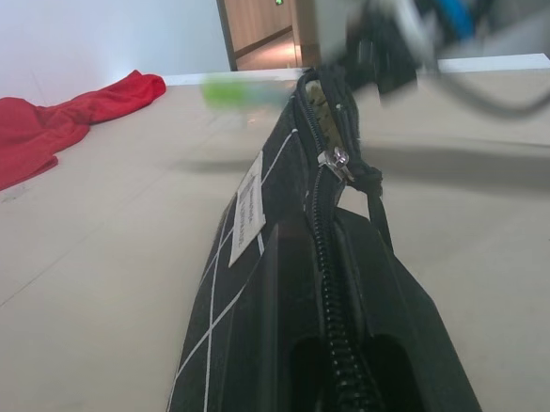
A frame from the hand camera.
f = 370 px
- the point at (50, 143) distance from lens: 49cm
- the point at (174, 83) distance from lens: 75cm
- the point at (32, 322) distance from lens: 22cm
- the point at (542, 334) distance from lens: 15cm
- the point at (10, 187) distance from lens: 41cm
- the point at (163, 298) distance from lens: 22cm
